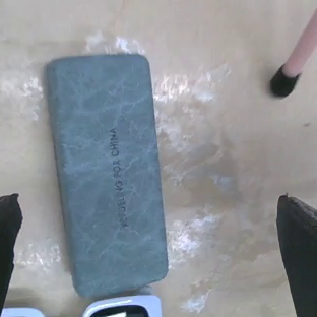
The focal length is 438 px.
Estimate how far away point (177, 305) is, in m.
0.350
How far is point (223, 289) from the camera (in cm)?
36.6
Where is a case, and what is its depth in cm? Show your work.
Location: (106, 173)
Opposite edges: (94, 55), (119, 293)
Span in pixels = √((119 - 94)² + (293 - 55)²) = 239 px
Real span ≈ 16.0 cm
Distance from the camera = focal length · real span / span in pixels = 438 · 16.0 / 239 = 29.3 cm
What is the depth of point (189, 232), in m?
0.352
